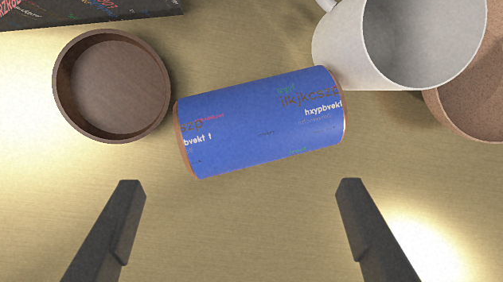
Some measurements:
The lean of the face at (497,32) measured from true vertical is 54 degrees.
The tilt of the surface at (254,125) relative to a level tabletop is 4 degrees.
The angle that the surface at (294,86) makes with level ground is 42 degrees.
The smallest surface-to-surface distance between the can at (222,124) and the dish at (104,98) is 0.009 m.
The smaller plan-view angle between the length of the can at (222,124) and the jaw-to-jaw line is 13 degrees.
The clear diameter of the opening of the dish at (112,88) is 0.085 m.
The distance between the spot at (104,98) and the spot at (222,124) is 0.118 m.
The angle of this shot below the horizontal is 78 degrees.
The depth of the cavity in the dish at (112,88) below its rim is 0.013 m.
